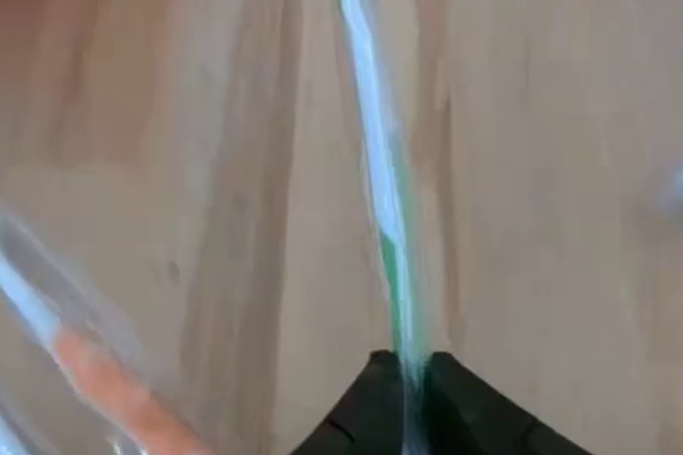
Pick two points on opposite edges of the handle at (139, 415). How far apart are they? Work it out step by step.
Physical span: about 1.1 cm
Opposite edges: (124, 431), (156, 400)
Span in pixels = sqrt((156 - 124)^2 + (431 - 400)^2) = 45 px
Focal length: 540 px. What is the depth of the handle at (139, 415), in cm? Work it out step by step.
Distance from the camera = focal length * physical span / span in pixels = 540 * 1.1 / 45 = 13.2 cm
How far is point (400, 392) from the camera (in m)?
0.09
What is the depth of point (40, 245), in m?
0.15
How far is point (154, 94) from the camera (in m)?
0.17
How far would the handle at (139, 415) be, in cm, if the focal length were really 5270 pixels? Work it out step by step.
Distance from the camera = focal length * physical span / span in pixels = 5270 * 1.1 / 45 = 128.8 cm
